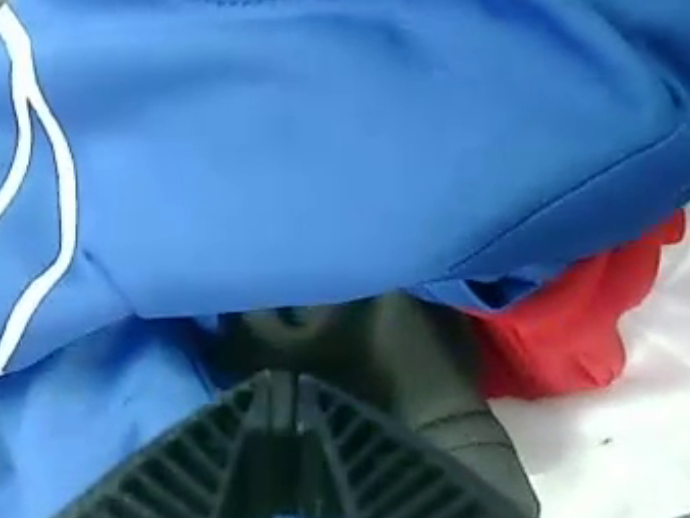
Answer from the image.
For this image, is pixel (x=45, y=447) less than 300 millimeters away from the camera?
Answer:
yes
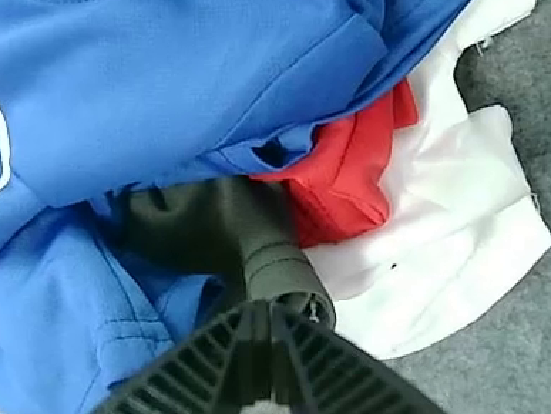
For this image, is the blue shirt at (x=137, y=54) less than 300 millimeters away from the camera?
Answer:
yes
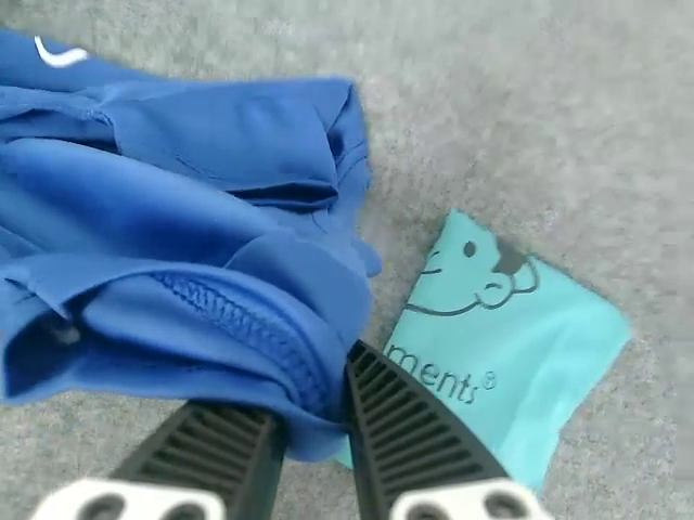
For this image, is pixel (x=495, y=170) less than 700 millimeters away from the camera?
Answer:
yes
